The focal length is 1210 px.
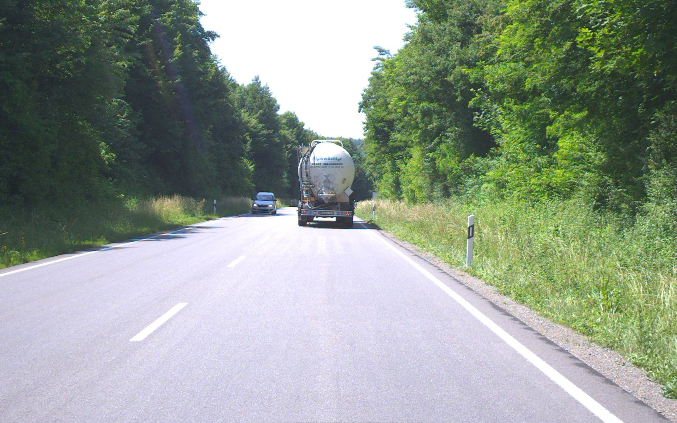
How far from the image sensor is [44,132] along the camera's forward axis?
134 ft

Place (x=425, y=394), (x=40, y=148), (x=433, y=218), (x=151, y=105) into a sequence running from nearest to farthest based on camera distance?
(x=425, y=394)
(x=433, y=218)
(x=40, y=148)
(x=151, y=105)

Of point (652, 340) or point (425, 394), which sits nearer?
point (425, 394)

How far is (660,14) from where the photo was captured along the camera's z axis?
69.7ft

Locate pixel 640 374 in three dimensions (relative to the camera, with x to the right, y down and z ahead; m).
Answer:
(2.66, 1.45, 10.54)

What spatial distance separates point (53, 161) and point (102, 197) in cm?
1295

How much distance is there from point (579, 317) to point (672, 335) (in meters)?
2.00

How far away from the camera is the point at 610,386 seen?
9469 mm

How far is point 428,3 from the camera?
2372 inches

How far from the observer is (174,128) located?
262 ft

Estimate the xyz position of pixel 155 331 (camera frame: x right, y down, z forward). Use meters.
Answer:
(-1.94, 1.32, 12.97)

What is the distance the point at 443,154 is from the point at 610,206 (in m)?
38.3

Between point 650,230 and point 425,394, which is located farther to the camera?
point 650,230

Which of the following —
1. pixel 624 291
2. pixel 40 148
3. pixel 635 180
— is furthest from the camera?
pixel 40 148

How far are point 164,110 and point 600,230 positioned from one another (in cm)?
5297

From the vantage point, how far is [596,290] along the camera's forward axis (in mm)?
16634

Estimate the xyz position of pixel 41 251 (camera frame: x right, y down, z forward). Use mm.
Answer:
(-6693, 1009, 27378)

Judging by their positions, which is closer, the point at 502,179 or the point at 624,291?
the point at 624,291

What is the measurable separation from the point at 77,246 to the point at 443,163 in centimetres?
4037

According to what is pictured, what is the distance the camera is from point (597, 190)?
1239 inches

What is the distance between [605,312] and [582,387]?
18.0ft

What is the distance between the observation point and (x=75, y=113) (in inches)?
1911

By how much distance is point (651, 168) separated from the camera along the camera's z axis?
2612cm
